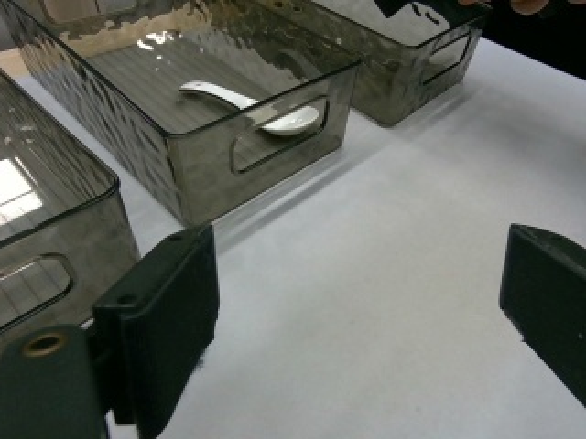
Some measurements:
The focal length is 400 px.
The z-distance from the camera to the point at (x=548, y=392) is 8 in.
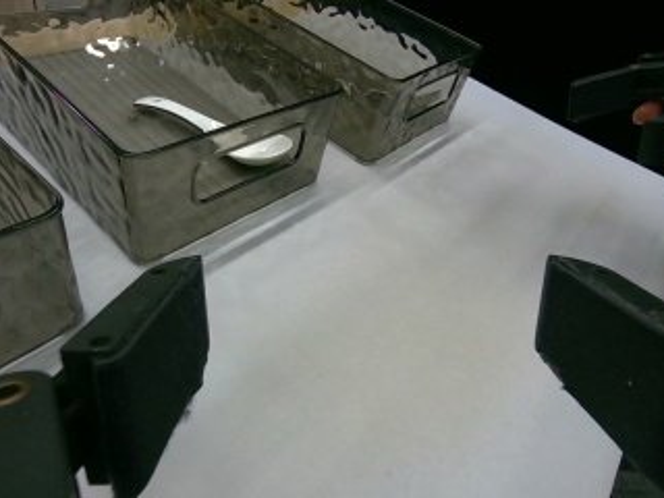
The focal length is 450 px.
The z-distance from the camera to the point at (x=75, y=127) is 9 in.
